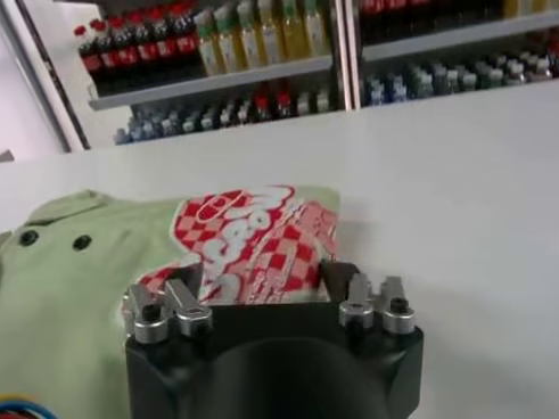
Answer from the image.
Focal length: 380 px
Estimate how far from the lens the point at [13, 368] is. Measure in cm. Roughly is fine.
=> 22
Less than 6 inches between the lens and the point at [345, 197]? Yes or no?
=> no
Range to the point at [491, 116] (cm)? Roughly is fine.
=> 41
